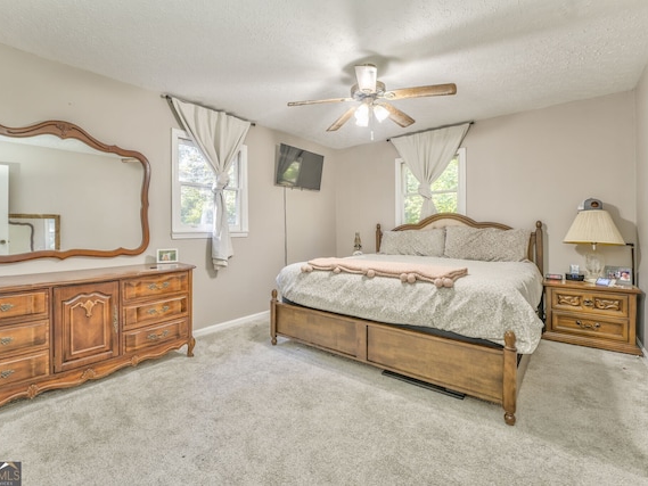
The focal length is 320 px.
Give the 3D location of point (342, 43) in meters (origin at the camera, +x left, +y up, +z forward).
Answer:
(-0.13, 1.49, 2.43)

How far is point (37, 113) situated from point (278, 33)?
2.04 metres

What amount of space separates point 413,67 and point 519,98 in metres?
1.52

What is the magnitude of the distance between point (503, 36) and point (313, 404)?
2957 mm

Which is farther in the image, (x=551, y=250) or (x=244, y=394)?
(x=551, y=250)

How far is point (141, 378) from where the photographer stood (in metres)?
2.53

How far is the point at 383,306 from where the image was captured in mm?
2522

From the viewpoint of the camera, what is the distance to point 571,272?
3658 millimetres

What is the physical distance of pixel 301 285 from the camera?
10.0 feet

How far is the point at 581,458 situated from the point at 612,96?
3615 millimetres

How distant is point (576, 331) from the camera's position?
334 cm

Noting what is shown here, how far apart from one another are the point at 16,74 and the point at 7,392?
2.32 meters

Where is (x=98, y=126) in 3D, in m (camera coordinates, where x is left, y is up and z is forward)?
(2.04, 1.05, 2.84)

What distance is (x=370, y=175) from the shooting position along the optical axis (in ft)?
17.2

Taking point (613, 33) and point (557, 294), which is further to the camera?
point (557, 294)

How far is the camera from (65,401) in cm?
217

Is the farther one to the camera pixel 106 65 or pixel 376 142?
pixel 376 142

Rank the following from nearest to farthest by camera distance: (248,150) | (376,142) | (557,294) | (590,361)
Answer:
(590,361) < (557,294) < (248,150) < (376,142)

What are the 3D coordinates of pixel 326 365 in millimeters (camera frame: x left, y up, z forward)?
(-13, -1061, 2802)

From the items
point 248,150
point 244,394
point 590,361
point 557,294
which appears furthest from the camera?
point 248,150

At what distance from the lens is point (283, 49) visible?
2.50m

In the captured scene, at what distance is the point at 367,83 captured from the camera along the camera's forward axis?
8.58ft

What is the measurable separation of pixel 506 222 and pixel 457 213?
1.93 ft
